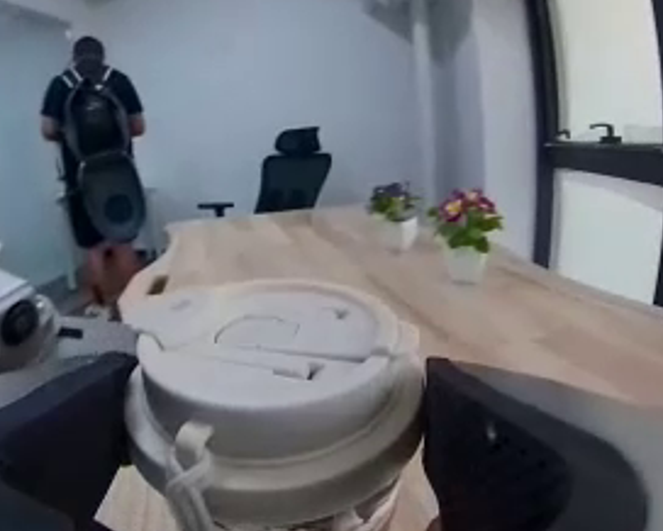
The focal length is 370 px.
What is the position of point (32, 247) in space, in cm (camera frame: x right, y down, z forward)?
(-265.4, -4.9, 268.4)

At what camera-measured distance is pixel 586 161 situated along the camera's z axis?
1.297m

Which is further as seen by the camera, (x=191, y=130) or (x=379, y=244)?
(x=191, y=130)

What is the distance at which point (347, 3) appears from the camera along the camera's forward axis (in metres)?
2.525

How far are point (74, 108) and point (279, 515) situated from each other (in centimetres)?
207.1

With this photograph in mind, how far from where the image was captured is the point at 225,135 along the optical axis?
2.971m

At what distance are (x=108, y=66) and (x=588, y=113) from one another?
7.841 ft

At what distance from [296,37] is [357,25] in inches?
20.38

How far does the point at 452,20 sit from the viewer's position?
6.500 feet

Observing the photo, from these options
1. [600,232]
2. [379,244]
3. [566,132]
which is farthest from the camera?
[566,132]

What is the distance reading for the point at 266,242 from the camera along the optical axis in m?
0.977

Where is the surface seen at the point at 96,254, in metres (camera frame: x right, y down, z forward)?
(-1.452, -0.017, 2.025)

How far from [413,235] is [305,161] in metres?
1.587

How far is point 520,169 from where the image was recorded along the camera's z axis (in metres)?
1.668

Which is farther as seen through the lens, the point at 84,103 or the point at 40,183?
the point at 40,183

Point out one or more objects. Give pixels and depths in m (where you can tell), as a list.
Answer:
- person (96, 161): 1.619 m
- white lid (276, 383)

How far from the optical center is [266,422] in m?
0.076

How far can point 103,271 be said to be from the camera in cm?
209.3
